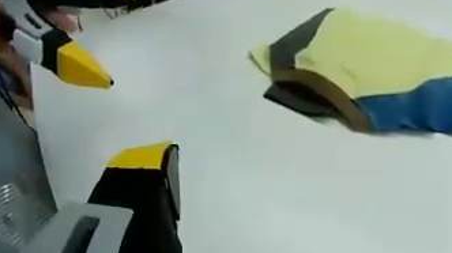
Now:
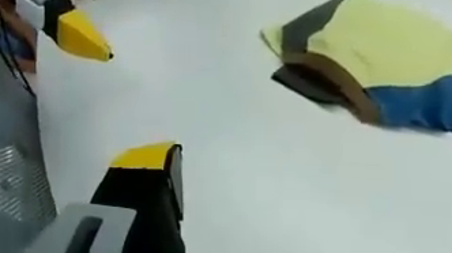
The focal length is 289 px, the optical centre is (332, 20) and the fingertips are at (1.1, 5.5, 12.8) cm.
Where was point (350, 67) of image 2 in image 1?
[337, 80]
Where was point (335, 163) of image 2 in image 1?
[331, 172]
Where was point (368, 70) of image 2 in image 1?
[354, 81]
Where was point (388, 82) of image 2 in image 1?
[375, 91]
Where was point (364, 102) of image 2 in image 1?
[353, 112]
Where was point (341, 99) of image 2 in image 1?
[331, 111]
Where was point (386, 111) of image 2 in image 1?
[375, 118]
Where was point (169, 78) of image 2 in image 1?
[164, 103]
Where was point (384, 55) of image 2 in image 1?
[369, 66]
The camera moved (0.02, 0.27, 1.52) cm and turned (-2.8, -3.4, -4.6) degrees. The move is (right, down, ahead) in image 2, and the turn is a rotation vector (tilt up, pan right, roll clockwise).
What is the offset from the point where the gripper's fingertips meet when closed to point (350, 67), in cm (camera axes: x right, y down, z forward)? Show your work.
In image 1: (337, 80)
Lens distortion: small
Corrected for the turn = (337, 80) rotated by (2.8, 3.4, 4.6) degrees = (350, 66)
Parallax in y = 66 - 67 = -1 px, too small to triangulate
Estimated depth: about 30.5 cm
Right of the camera = (x - centre x) * depth / focal length = (350 - 332) * 30.5 / 289 = 1.9 cm
Down from the camera = (y - centre y) * depth / focal length = (67 - 20) * 30.5 / 289 = 5.0 cm
Offset = (right, down, depth) - fingertips = (1.9, 5.0, 30.5) - (1.1, 5.5, 12.8) = (0.8, -0.5, 17.7) cm
If I closed now, would that point be between the fingertips? no
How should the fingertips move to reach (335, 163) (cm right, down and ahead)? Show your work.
In image 1: (331, 172)
Lens distortion: too large to triangulate
Estimated depth: about 22.1 cm
Right of the camera: about 0.2 cm
Down from the camera: about 12.0 cm
Offset = (right, down, depth) - fingertips = (0.2, 12.0, 22.1) - (1.1, 5.5, 12.8) = (-0.9, 6.5, 9.3) cm
If I closed now, would that point be between the fingertips? no
